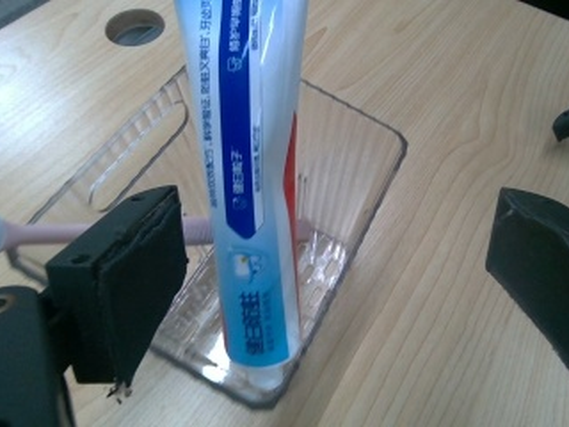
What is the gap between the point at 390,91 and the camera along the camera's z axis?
0.304 m

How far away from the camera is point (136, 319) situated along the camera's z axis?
8.0cm

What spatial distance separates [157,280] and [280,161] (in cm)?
6.9

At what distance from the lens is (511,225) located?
0.088 metres

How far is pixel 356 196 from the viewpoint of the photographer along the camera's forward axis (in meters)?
0.196

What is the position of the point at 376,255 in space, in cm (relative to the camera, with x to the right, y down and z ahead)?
(5.8, 2.6, 23.8)

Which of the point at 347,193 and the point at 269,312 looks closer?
the point at 269,312

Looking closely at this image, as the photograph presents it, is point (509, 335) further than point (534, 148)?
No

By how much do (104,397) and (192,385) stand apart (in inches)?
1.76

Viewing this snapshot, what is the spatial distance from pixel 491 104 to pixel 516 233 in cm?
25.8

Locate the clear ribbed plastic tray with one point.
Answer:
(354, 178)

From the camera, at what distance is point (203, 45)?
0.411 feet

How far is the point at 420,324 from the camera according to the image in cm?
21.7

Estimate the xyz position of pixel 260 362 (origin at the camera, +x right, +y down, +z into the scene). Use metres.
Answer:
(-0.010, 0.064, 0.166)

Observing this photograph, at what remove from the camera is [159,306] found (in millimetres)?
89

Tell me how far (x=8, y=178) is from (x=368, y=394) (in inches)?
10.44

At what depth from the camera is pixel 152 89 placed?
306 mm

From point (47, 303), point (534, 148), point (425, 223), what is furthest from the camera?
point (534, 148)
